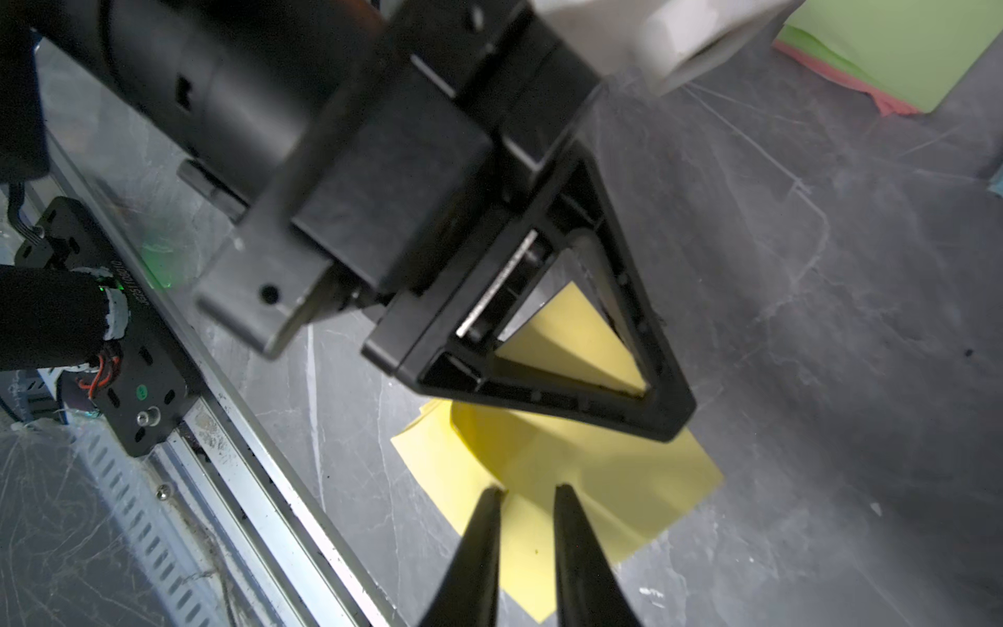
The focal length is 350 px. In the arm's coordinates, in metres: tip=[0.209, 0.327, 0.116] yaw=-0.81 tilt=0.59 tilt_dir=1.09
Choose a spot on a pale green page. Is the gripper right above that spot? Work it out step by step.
Pale green page: pixel (914, 42)
Spot straight below the gripper: (559, 421)
Gap right in the image ≈ 0.168 m
Gap up in the image ≈ 0.174 m
Image right, in the arm's axes = (cos(yaw), sin(yaw)) = (cos(-0.81), sin(-0.81)) = (0.689, -0.724)
Image up, in the arm's axes = (-sin(yaw), cos(yaw)) = (0.724, 0.689)
Move = gap right × image right + gap up × image up = 0.168 × (0.689, -0.724) + 0.174 × (0.724, 0.689) = (0.242, -0.002) m
New position = tip + move = (0.209, 0.327) + (0.242, -0.002) = (0.451, 0.325) m
Length of the move = √(0.242² + (-0.002)²) = 0.242 m
Lined up (within 0.02 m)? 0.242 ≥ 0.02, so no
